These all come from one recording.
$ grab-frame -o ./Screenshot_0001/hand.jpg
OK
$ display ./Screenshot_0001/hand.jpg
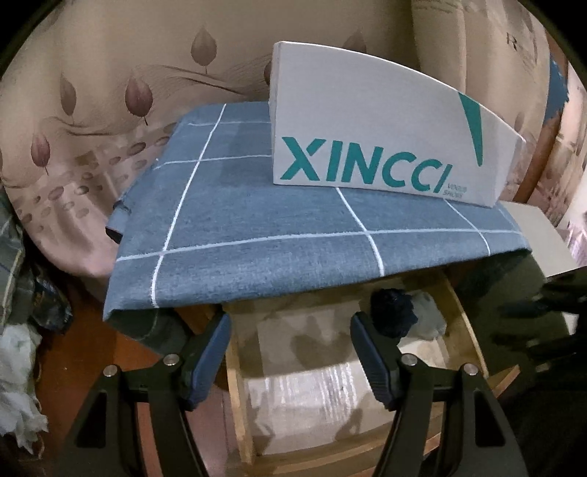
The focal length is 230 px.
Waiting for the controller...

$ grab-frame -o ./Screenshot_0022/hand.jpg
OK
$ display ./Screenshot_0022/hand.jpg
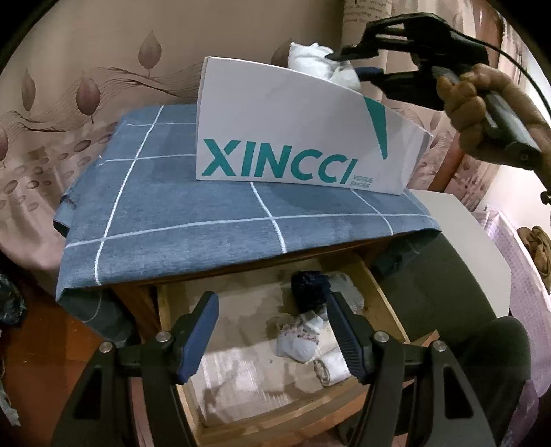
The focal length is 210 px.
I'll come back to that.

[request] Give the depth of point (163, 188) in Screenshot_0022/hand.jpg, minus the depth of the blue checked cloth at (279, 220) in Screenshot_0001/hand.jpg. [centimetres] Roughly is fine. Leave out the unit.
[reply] 2
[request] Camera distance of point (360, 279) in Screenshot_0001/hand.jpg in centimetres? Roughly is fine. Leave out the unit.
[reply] 13
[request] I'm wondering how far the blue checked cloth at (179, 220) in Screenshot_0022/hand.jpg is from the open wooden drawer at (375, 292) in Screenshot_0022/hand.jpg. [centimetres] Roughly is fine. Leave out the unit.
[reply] 37
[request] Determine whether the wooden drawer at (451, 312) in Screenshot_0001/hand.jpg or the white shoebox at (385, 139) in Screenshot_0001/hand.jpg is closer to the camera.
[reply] white shoebox
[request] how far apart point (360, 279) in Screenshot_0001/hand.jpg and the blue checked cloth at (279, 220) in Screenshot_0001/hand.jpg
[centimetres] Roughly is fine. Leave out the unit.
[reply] 7
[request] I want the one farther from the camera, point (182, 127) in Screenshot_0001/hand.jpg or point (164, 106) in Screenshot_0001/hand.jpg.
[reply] point (164, 106) in Screenshot_0001/hand.jpg
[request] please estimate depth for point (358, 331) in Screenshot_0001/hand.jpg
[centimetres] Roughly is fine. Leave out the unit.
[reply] 10
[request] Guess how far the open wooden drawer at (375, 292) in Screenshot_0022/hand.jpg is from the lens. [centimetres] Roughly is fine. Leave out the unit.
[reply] 37
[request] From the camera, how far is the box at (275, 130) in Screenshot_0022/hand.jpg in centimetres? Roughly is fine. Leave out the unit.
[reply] 18
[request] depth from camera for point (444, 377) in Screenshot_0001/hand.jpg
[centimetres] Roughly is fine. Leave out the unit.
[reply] 6
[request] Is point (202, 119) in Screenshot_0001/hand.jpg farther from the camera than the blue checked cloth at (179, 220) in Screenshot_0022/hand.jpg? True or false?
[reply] true
